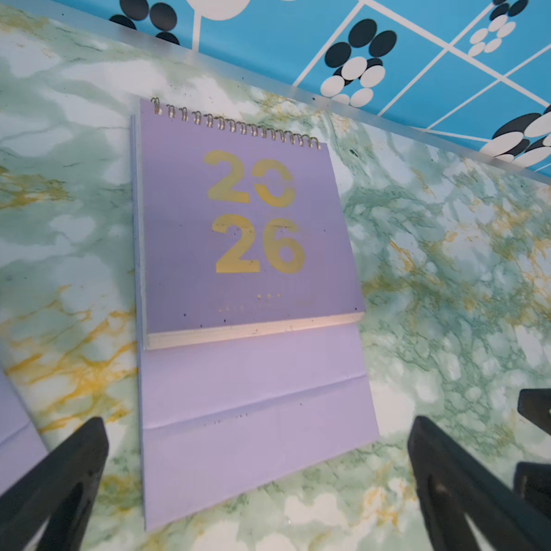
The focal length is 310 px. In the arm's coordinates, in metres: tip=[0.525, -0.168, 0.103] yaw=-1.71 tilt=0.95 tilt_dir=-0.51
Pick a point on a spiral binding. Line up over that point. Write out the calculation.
Spiral binding: at (220, 123)
Spot straight below the gripper: (182, 417)
Error right in the picture ~ 0.007 m
Error up in the picture ~ 0.176 m
Picture right, in the arm's axes = (cos(yaw), sin(yaw)) = (cos(-1.71), sin(-1.71)) = (-0.139, -0.990)
Picture up, in the arm's axes = (-sin(yaw), cos(yaw)) = (0.990, -0.139)
Move = error right * picture right + error up * picture up = 0.007 * (-0.139, -0.990) + 0.176 * (0.990, -0.139) = (0.173, -0.031) m
Goal = tip + move = (0.525, -0.168) + (0.173, -0.031) = (0.698, -0.199) m
Distance to move = sqrt(0.173**2 + (-0.031)**2) = 0.176 m
Lined up to begin with (within 0.02 m)? 0.176 >= 0.02, so no
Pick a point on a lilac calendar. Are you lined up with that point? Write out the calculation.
Lilac calendar: at (248, 257)
Spot straight below the gripper: (182, 417)
Error right in the picture ~ 0.030 m
Error up in the picture ~ 0.085 m
Picture right, in the arm's axes = (cos(yaw), sin(yaw)) = (cos(-1.71), sin(-1.71)) = (-0.139, -0.990)
Picture up, in the arm's axes = (-sin(yaw), cos(yaw)) = (0.990, -0.139)
Move = error right * picture right + error up * picture up = 0.030 * (-0.139, -0.990) + 0.085 * (0.990, -0.139) = (0.080, -0.042) m
Goal = tip + move = (0.525, -0.168) + (0.080, -0.042) = (0.605, -0.210) m
Distance to move = sqrt(0.080**2 + (-0.042)**2) = 0.090 m
Lined up (within 0.02 m)? 0.090 >= 0.02, so no
